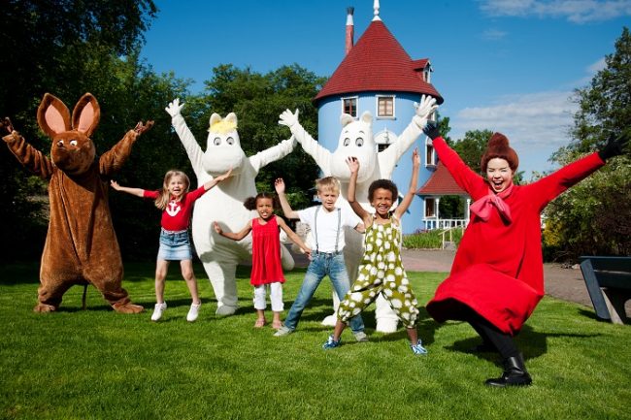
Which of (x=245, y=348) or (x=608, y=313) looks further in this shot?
(x=608, y=313)

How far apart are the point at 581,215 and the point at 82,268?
490 inches

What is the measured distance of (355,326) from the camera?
4.98m

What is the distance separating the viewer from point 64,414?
299 cm

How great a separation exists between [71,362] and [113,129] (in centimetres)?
1142

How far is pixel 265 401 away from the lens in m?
3.32

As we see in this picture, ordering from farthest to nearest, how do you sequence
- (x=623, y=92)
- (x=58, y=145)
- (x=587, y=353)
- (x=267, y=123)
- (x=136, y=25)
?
(x=623, y=92) > (x=267, y=123) > (x=136, y=25) > (x=58, y=145) > (x=587, y=353)

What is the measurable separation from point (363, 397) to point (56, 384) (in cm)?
202

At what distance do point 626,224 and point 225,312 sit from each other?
31.6 feet

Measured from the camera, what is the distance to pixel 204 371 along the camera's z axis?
388cm

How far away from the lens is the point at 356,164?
4.75 meters

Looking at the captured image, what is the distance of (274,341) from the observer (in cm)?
491

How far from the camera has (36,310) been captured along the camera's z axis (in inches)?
240

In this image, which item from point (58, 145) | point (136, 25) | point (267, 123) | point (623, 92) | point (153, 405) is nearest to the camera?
point (153, 405)

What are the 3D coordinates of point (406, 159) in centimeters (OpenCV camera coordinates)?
(422, -235, 2458)

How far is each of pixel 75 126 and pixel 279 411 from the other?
4613mm

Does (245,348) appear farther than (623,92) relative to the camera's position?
No

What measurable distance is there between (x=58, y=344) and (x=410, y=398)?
2995 millimetres

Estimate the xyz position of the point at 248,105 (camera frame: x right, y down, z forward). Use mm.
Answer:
(-3316, -5153, 25969)

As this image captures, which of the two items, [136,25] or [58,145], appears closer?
[58,145]

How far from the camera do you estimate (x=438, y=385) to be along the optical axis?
12.2 feet

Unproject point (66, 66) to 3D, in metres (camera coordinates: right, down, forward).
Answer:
(-5.95, -3.44, 12.63)

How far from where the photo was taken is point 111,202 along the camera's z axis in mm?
13570
